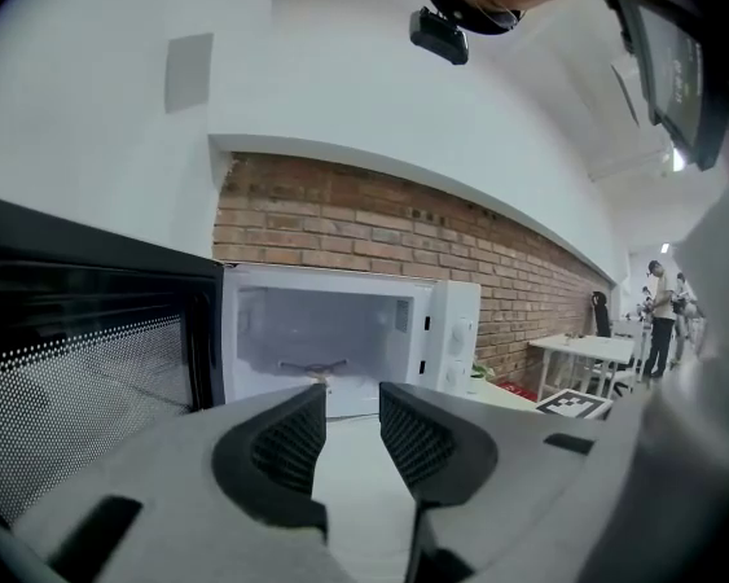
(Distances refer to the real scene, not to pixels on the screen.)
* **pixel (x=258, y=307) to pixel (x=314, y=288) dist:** 27 cm
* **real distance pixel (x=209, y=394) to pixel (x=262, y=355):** 26 cm
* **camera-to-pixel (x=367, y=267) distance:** 69 cm
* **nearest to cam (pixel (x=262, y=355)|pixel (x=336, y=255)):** Pixel (x=262, y=355)
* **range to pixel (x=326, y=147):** 51 cm
